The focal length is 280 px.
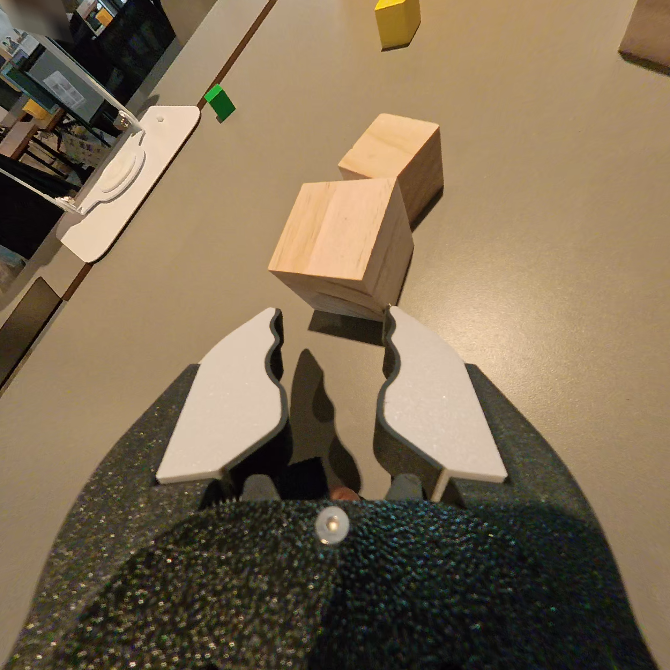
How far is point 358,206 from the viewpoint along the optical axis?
124 mm

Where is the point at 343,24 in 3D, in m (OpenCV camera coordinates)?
(0.008, -0.305, 0.275)

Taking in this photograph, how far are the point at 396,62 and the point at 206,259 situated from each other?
0.22 m

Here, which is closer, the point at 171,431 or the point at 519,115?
the point at 171,431

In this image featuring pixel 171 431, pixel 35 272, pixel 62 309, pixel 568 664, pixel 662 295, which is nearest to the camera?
pixel 568 664

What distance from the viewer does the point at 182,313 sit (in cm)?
22.9

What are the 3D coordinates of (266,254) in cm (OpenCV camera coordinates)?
(-5.2, -6.1, 21.3)

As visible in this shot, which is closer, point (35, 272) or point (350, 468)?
point (350, 468)

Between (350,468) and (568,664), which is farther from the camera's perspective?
(350,468)

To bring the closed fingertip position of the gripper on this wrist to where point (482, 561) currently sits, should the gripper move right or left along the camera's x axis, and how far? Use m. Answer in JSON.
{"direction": "right", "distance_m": 0.024}

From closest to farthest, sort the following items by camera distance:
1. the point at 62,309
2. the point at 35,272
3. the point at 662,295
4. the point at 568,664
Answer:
the point at 568,664 → the point at 662,295 → the point at 62,309 → the point at 35,272

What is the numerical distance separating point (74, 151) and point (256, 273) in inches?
161.07

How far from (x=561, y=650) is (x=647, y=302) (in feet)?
0.44

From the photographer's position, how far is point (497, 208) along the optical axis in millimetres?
152

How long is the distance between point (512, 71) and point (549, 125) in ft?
0.18

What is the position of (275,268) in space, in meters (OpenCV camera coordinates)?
(-0.028, -0.031, 0.132)

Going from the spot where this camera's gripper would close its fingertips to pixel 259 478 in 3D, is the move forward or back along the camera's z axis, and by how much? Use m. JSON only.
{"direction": "back", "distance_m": 0.084}

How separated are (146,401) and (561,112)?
323 millimetres

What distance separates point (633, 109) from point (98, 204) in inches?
19.82

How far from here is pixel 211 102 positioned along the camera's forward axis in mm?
293

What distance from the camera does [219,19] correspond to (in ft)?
1.36

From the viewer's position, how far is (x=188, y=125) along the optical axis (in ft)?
1.08

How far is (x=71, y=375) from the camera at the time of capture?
26.2 centimetres

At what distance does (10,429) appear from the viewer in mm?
273

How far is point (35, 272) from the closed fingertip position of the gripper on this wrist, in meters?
0.47

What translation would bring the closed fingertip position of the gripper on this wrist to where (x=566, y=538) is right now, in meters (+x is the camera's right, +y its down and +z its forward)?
(0.043, 0.048, -0.092)

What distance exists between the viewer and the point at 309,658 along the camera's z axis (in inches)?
1.46
